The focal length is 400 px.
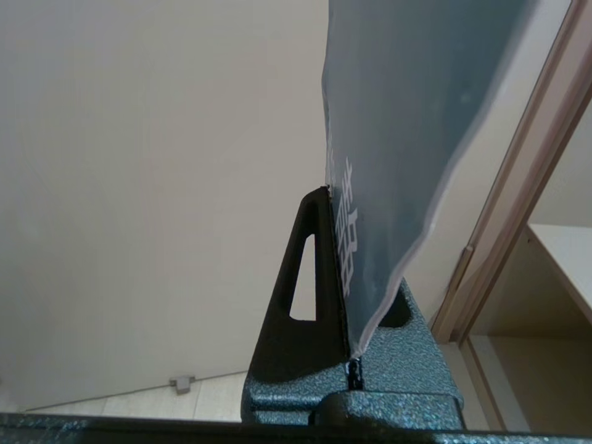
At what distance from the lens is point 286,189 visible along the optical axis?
620mm

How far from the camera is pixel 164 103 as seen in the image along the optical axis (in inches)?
19.72

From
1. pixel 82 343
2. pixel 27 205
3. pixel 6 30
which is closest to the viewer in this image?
pixel 6 30

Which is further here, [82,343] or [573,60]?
[82,343]

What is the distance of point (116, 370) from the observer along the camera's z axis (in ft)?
2.599

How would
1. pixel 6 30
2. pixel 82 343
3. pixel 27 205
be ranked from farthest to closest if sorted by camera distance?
pixel 82 343 → pixel 27 205 → pixel 6 30

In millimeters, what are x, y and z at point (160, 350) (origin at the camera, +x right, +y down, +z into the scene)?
(-271, 257, 786)

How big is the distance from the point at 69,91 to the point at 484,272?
0.790 metres

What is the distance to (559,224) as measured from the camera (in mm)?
702

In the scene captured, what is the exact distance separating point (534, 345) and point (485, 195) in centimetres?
44.3

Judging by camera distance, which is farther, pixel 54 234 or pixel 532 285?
pixel 532 285

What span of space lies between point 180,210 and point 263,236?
145 mm

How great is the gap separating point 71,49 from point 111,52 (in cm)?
4.2

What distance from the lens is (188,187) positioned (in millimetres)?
579

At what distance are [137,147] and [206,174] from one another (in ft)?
0.330

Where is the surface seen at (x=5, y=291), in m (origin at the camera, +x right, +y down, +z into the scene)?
(-0.461, 0.111, 0.617)

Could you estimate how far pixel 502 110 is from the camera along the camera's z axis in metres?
0.613

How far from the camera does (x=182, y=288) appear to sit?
27.47 inches

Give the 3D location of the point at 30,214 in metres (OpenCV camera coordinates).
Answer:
(-0.373, -0.011, 0.549)

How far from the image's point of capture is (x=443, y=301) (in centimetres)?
90.4

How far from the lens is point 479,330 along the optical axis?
0.924 meters

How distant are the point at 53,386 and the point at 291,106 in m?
0.721
